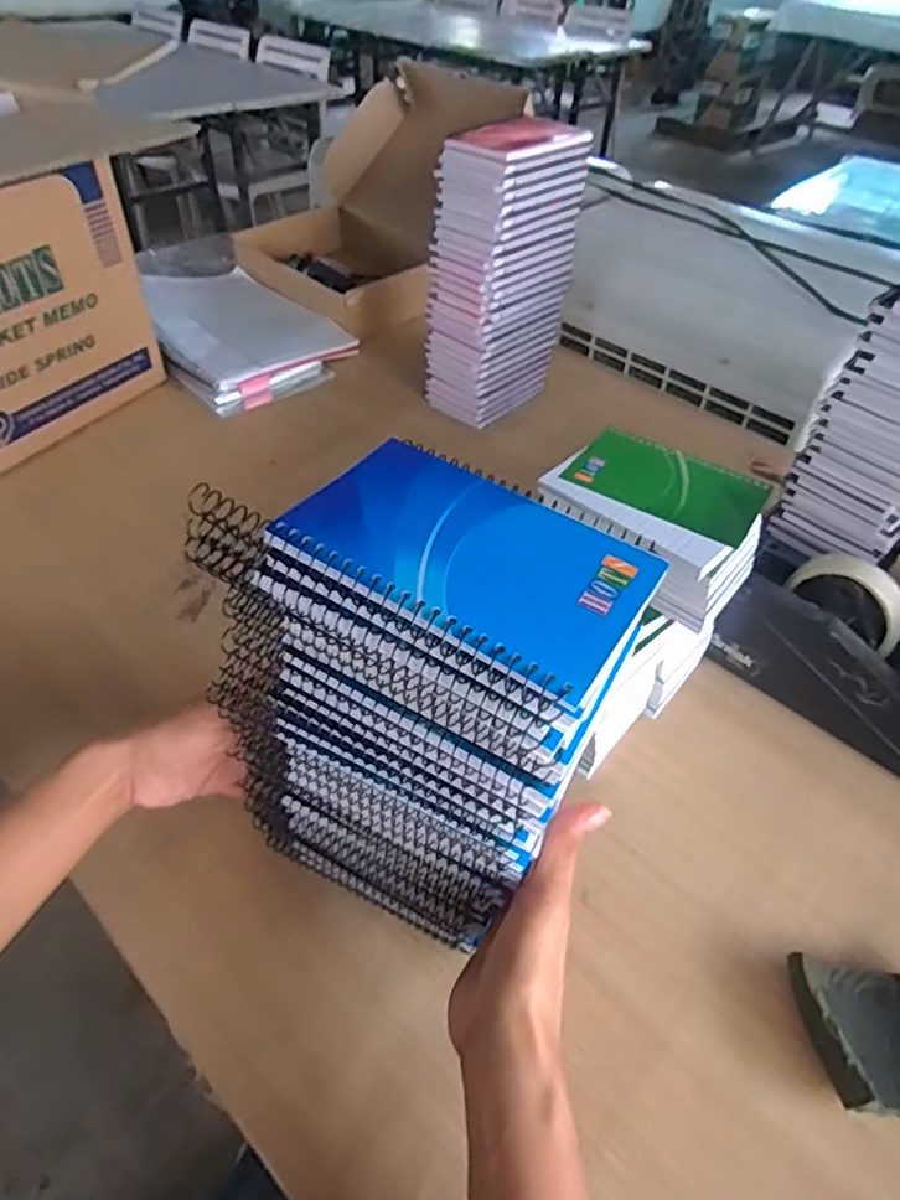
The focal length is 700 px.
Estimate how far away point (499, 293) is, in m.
0.750
